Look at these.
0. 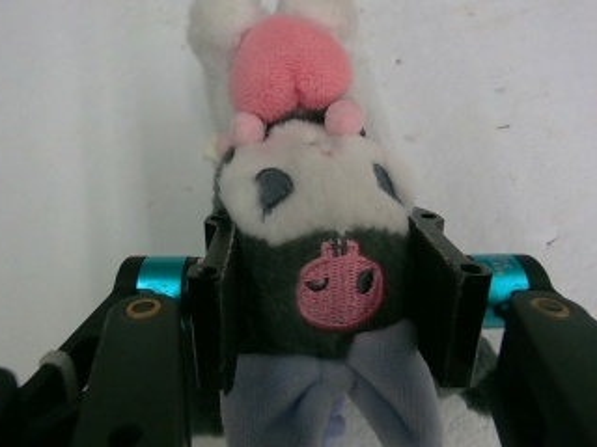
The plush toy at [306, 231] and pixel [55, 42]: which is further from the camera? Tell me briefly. Pixel [55, 42], it's more distant.
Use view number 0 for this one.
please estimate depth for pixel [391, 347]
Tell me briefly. It's roughly 7.1 cm from the lens.
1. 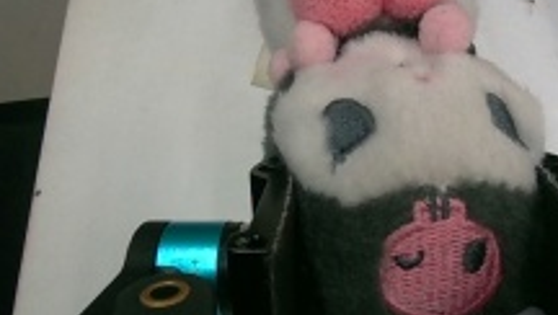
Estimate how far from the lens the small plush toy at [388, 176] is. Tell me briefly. Its depth is about 6.7 cm.
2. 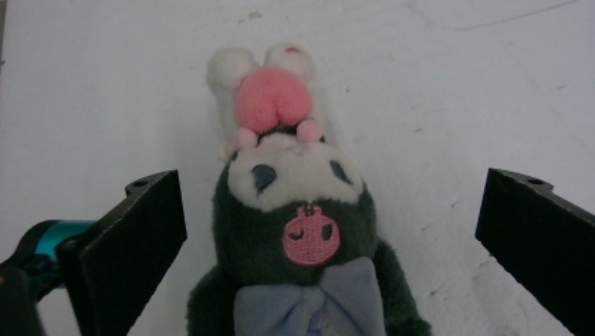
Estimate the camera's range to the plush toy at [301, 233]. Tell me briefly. Its depth is about 9.4 cm.
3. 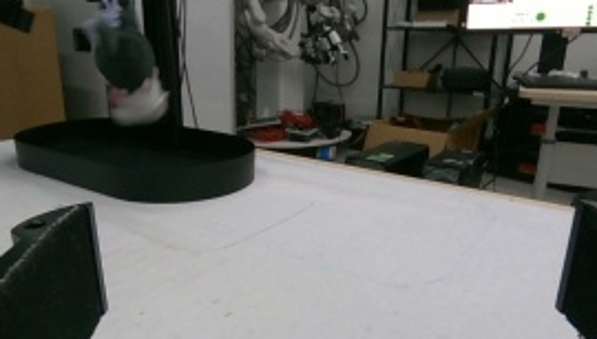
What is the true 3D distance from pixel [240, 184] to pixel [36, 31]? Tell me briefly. Around 193.9 cm, point to point.
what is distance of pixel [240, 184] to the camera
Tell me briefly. The camera is 43.4 cm from pixel [240, 184].
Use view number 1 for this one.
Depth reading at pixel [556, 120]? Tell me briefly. Close to 26.2 cm.
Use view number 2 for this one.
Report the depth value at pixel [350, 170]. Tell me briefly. That's 11.0 cm.
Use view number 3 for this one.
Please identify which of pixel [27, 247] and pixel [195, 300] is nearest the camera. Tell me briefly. Pixel [27, 247] is nearer the lens.
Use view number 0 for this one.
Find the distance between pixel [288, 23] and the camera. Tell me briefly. Close to 8.2 cm.
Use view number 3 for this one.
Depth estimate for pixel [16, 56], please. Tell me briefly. Maybe 192.0 cm.
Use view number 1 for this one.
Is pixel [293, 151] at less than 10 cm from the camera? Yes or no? Yes.
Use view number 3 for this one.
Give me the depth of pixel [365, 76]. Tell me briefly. About 342.3 cm from the camera.
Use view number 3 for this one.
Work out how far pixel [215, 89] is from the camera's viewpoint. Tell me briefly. Around 242.8 cm.
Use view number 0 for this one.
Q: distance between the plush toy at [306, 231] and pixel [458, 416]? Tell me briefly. Around 7.5 cm.
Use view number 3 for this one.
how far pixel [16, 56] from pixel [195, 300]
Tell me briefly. Estimated: 205.8 cm.
